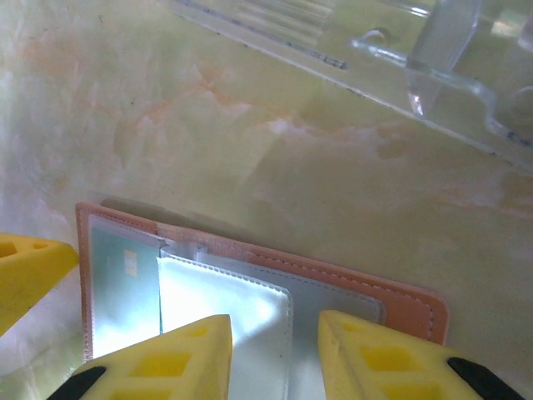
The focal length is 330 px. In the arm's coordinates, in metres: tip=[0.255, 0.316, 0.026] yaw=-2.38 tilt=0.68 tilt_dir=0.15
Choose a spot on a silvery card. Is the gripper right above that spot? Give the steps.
Silvery card: at (221, 291)
Going straight down, the gripper lands at: (291, 315)
Gap right in the picture ≈ -0.027 m
Gap up in the picture ≈ 0.004 m
Picture right, in the arm's axes = (cos(yaw), sin(yaw)) = (cos(-2.38), sin(-2.38)) = (-0.724, -0.690)
Picture up, in the arm's axes = (-sin(yaw), cos(yaw)) = (0.690, -0.724)
Move = gap right × picture right + gap up × picture up = -0.027 × (-0.724, -0.690) + 0.004 × (0.690, -0.724) = (0.022, 0.016) m
Goal = tip + move = (0.255, 0.316) + (0.022, 0.016) = (0.277, 0.332) m
Length of the move = √(0.022² + 0.016²) = 0.027 m
Lined up (within 0.02 m)? 0.027 ≥ 0.02, so no
